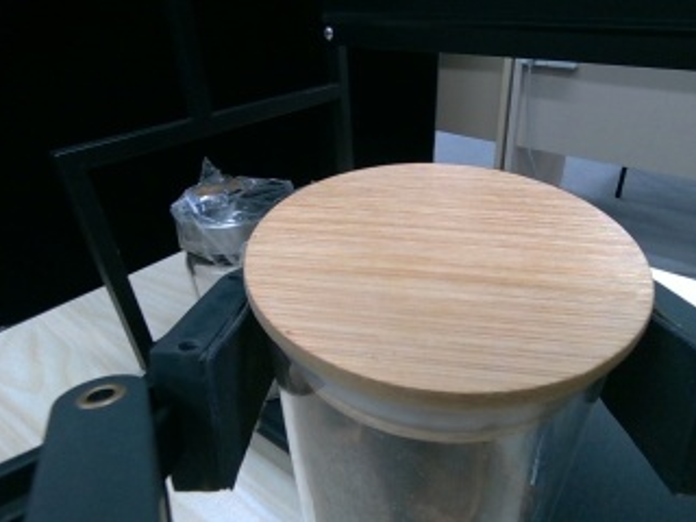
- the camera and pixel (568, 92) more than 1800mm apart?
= no
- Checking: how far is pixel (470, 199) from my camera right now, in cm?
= 9.2
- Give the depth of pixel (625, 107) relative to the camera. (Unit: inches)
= 51.8
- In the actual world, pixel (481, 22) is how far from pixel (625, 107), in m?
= 1.321
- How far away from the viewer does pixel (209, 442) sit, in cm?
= 6.9
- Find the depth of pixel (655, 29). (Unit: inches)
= 8.3
